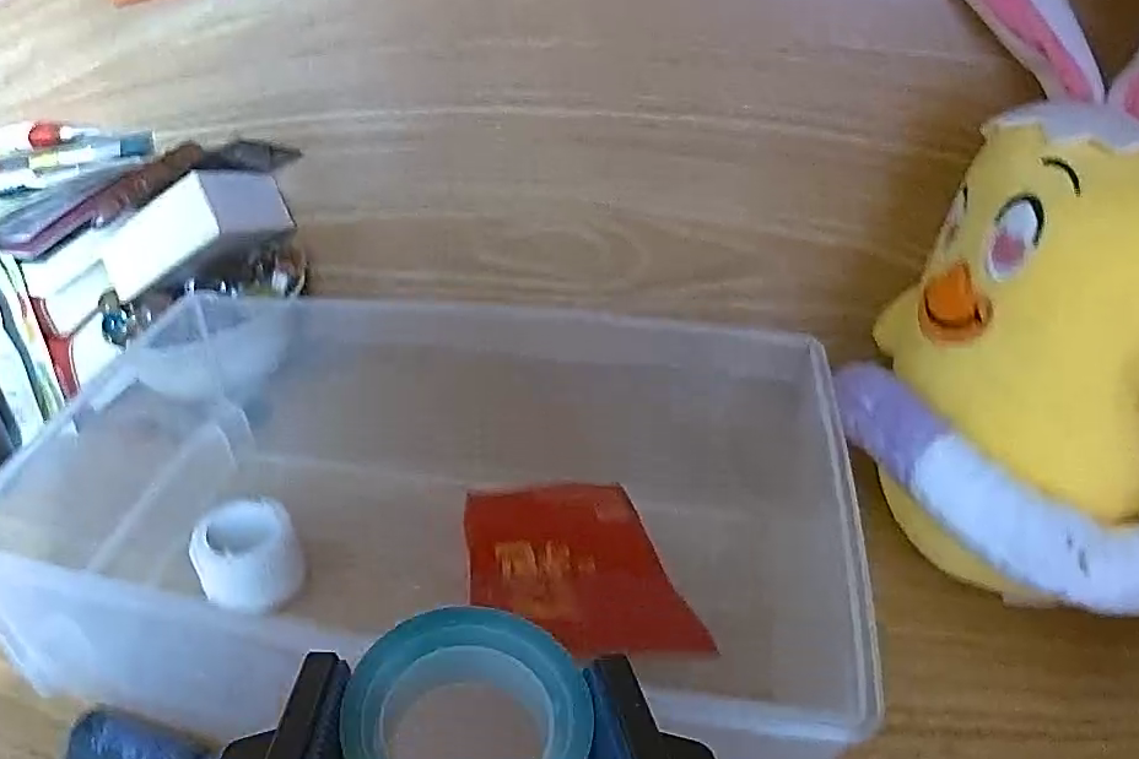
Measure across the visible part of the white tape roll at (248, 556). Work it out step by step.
True size ≈ 3.7 cm
Edges: (198, 577), (297, 537)
Size in pixels = √((297 - 198)² + (577 - 537)²) = 107 px
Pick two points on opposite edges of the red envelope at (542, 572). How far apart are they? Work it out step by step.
True size ≈ 5.6 cm
Edges: (468, 575), (666, 568)
Size in pixels = √((666 - 468)² + (575 - 568)²) = 198 px
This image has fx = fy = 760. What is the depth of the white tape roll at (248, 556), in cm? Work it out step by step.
Distance = focal length × true size / size in pixels = 760 × 3.7 / 107 = 26.3 cm
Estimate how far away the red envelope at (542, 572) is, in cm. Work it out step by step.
Distance = focal length × true size / size in pixels = 760 × 5.6 / 198 = 21.5 cm
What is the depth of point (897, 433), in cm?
20.1
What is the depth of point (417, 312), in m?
0.277
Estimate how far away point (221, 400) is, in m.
0.333
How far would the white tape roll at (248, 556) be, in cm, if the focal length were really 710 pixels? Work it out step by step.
Distance = focal length × true size / size in pixels = 710 × 3.7 / 107 = 24.6 cm
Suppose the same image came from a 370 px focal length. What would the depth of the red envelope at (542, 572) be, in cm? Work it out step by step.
Distance = focal length × true size / size in pixels = 370 × 5.6 / 198 = 10.5 cm
